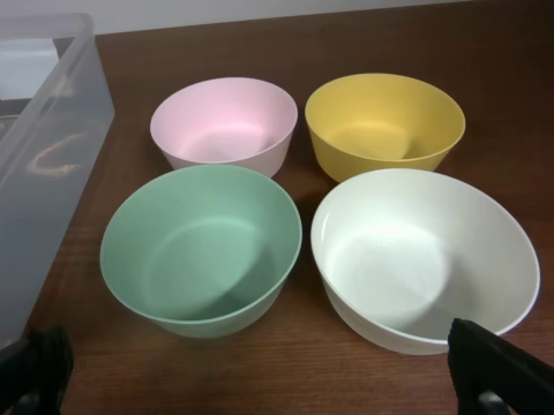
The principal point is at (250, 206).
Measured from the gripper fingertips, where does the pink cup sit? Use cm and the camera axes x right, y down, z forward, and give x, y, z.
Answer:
[-2.5, -11.7, 26.9]
